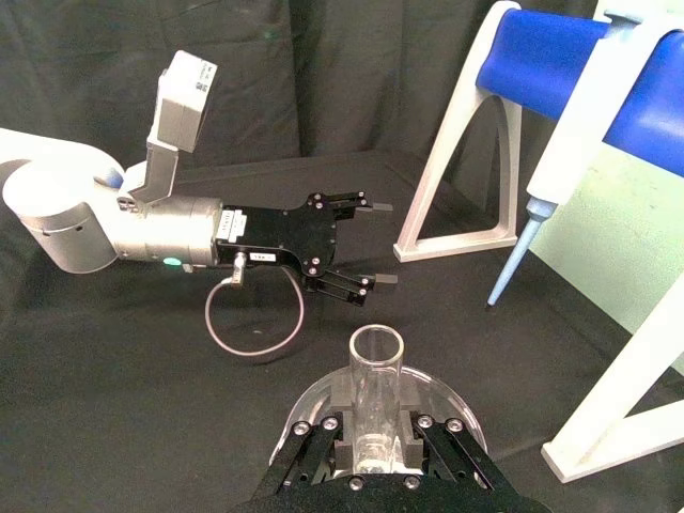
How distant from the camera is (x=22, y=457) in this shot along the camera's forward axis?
0.304 metres

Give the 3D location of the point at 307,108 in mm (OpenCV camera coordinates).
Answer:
(-59, -259, 730)

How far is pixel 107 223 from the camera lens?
1.039ft

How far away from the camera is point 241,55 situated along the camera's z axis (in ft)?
2.095

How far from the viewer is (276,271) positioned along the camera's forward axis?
485 mm

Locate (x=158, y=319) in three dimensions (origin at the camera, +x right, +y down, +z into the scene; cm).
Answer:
(-18.4, 6.2, 42.2)

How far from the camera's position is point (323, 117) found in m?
0.746

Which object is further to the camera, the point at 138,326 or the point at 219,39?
the point at 219,39

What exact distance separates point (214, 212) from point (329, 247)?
0.318 feet

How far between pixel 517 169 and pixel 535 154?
1.043 feet

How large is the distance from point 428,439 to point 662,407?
311mm

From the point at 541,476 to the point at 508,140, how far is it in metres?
0.327

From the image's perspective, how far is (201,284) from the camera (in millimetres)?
466

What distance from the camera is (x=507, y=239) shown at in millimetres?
540

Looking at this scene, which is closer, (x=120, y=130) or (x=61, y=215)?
(x=61, y=215)

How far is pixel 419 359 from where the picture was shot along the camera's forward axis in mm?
395

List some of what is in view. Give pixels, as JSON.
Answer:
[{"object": "tube", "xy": [374, 401]}]

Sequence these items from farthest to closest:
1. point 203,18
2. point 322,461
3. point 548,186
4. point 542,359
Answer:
1. point 203,18
2. point 542,359
3. point 548,186
4. point 322,461
